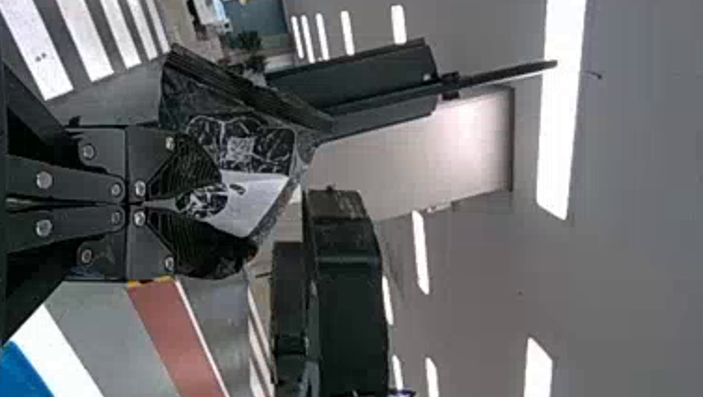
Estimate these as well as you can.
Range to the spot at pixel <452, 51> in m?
The depth is 3.33 meters.

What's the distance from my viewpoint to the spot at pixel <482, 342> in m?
Estimated at 3.99 meters.

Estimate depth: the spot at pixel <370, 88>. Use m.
It's roughly 1.68 meters from the lens.

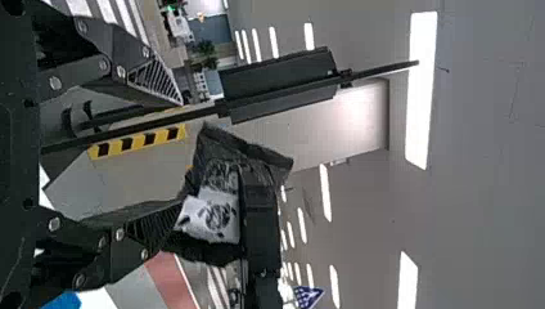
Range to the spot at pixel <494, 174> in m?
The depth is 1.74 meters.

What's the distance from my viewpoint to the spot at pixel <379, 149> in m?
Estimated at 3.05 meters.

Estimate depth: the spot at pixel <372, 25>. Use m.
It's roughly 2.68 meters from the lens.

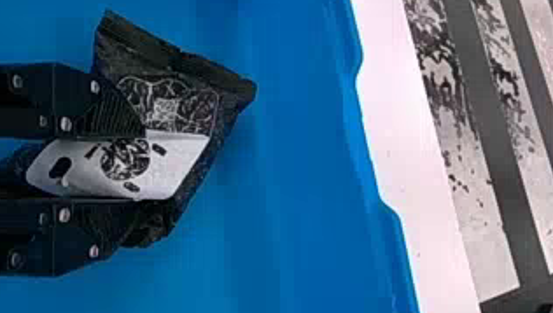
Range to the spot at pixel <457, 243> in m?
The depth is 0.32 meters.

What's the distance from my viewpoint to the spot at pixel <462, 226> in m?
Estimated at 1.62 meters.

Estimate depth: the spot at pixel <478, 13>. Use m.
It's roughly 2.26 meters from the lens.

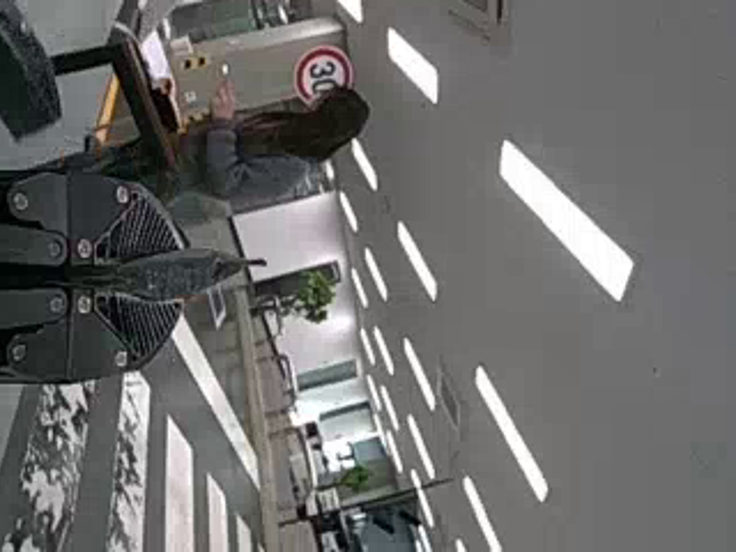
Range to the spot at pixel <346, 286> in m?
The depth is 9.89 meters.

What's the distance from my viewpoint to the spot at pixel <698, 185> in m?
Estimated at 1.96 meters.

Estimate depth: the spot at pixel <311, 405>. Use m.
It's roughly 9.83 meters from the lens.

